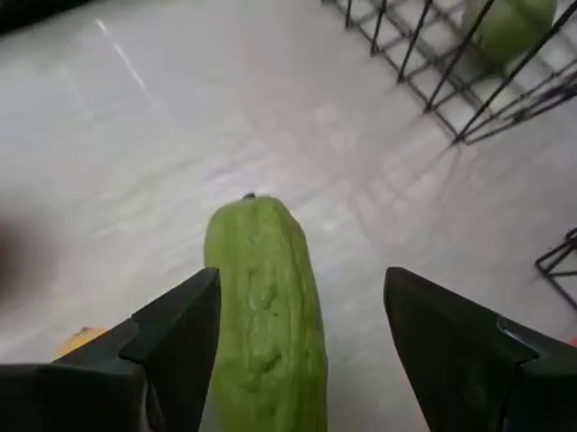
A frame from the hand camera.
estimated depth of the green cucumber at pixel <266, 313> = 14.1 centimeters.
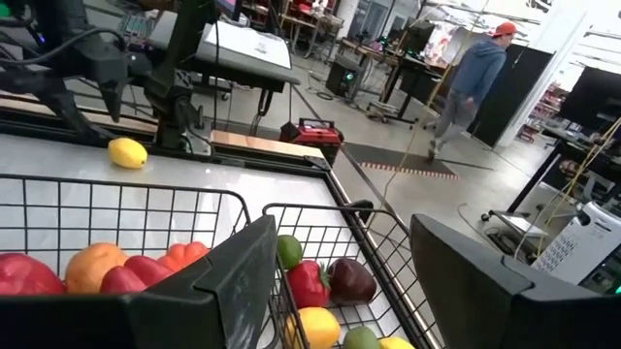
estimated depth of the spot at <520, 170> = 527.7 centimeters.
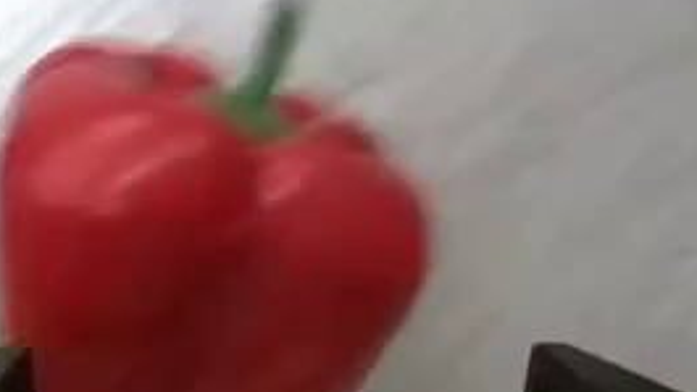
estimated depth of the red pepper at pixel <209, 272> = 10.4 centimeters.
